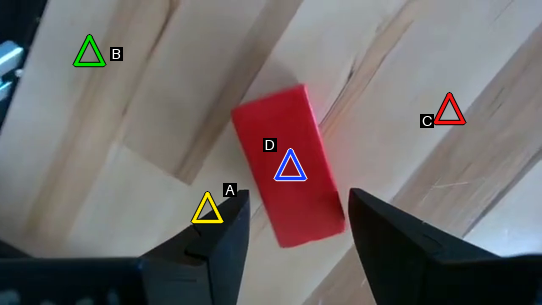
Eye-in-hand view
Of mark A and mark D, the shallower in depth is mark D.
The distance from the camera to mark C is 12.5 cm.
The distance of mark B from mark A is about 9.4 cm.
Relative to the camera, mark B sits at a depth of 12.7 cm.
